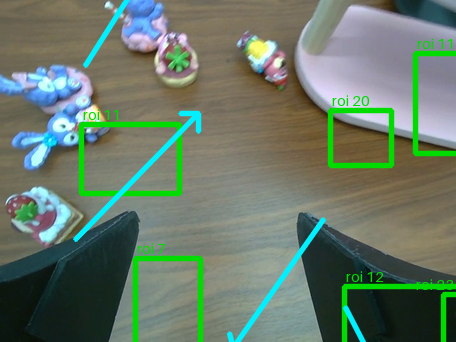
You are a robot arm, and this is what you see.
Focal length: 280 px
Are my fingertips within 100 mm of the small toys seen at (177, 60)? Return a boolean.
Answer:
False
